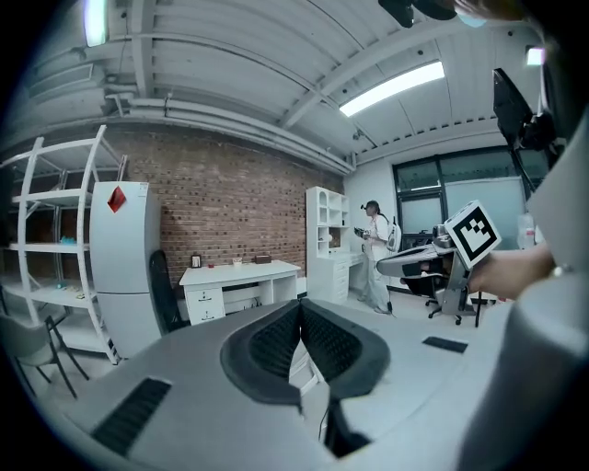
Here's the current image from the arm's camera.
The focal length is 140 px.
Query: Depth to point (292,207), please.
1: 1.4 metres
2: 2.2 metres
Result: 2
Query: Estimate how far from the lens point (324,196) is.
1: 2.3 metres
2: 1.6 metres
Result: 1
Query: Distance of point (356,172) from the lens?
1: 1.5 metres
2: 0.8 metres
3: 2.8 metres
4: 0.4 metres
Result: 3
